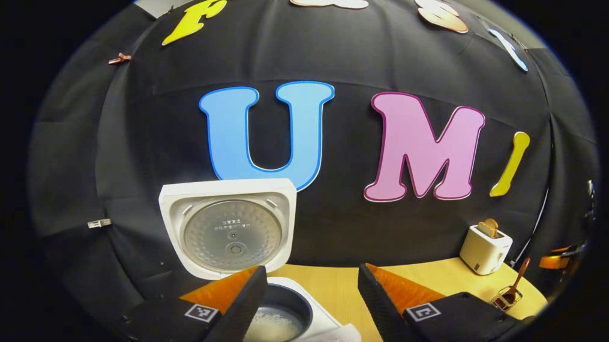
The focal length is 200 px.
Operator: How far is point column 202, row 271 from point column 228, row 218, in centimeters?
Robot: 15.5 centimeters
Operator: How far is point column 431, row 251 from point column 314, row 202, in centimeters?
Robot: 49.2 centimeters
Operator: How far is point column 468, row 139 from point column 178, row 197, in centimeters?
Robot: 67.6 centimeters
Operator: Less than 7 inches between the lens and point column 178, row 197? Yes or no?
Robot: no
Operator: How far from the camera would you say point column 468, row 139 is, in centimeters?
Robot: The camera is 38.0 centimeters from point column 468, row 139.
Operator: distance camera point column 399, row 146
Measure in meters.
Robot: Maybe 0.418 meters.
